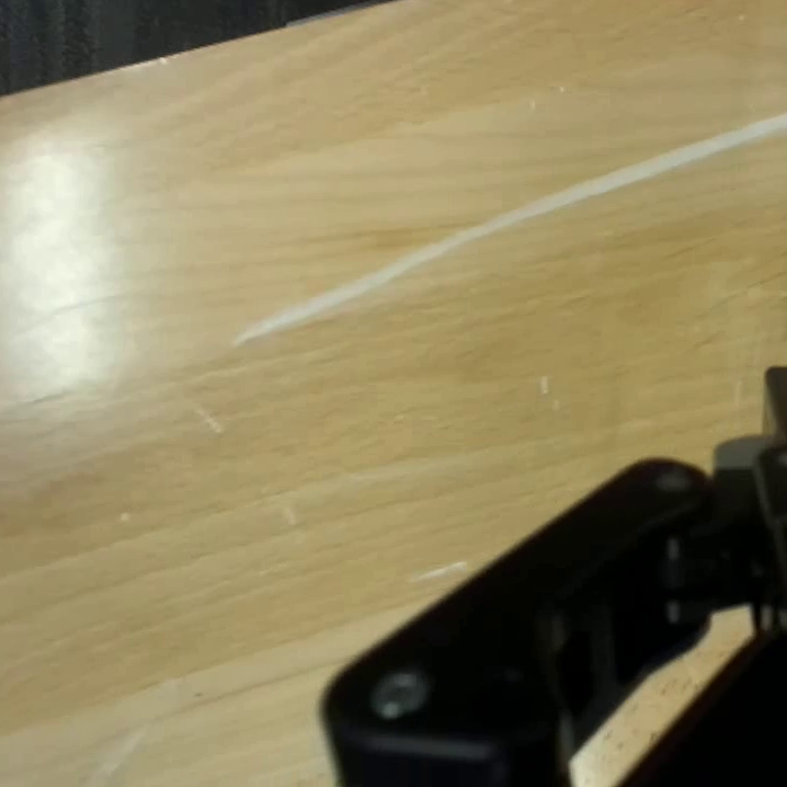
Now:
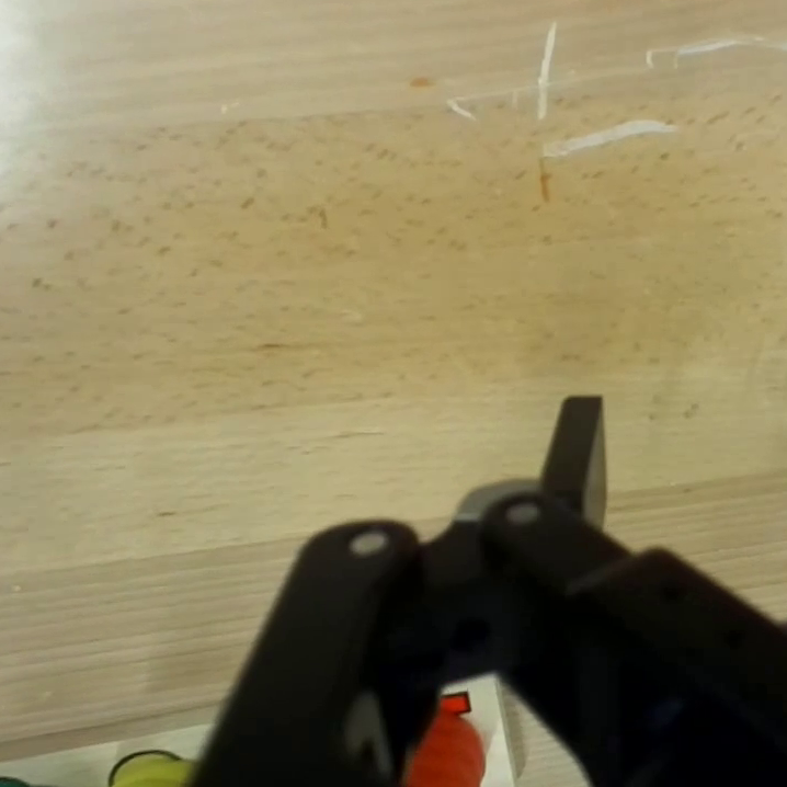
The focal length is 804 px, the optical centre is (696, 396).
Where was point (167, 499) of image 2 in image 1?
out of view
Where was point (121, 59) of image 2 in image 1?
hidden
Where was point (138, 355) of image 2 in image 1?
out of view
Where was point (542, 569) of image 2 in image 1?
on the gripper
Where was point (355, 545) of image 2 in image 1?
on the gripper
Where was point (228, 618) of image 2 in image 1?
out of view
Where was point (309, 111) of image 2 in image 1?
out of view
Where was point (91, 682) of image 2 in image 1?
out of view
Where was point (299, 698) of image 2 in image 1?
on the gripper
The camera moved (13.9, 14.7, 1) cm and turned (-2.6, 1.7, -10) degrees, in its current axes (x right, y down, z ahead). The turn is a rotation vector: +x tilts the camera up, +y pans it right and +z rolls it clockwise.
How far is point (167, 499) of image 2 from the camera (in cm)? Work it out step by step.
Match in image 1: out of view, so can't triangulate
Depth by eye ≈ 25.8 cm
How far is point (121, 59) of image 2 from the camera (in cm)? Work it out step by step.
Match in image 1: hidden, so can't triangulate
Depth by eye ≈ 23.2 cm
